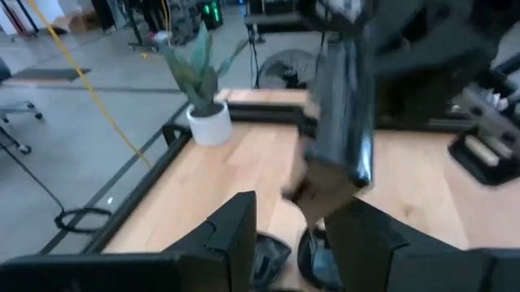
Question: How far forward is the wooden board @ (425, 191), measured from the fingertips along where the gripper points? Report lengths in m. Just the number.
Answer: 0.296

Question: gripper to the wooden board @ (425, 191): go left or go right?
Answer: right

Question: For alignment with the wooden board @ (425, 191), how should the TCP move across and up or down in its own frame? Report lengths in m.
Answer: 0.266 right / 0.165 down

